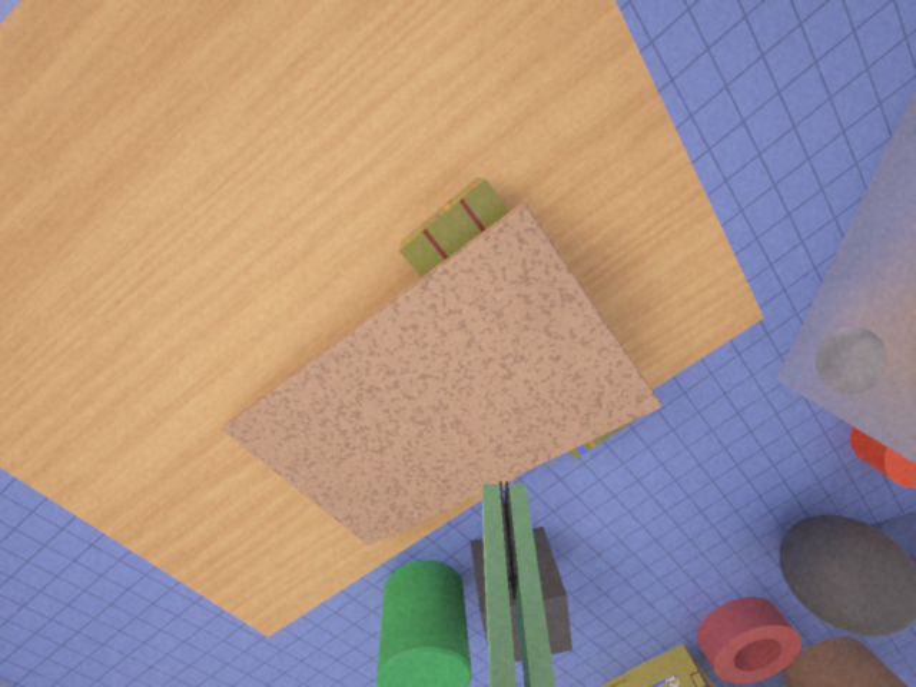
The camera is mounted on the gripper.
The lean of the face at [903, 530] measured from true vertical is 0 degrees.
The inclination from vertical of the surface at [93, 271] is 90 degrees.
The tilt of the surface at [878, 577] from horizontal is 50 degrees.
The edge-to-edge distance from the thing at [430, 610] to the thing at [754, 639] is 6.7 inches.
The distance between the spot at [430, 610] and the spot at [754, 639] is 8.4 inches.
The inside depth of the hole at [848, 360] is 0.9 inches.
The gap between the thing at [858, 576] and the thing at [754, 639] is 1.2 inches.
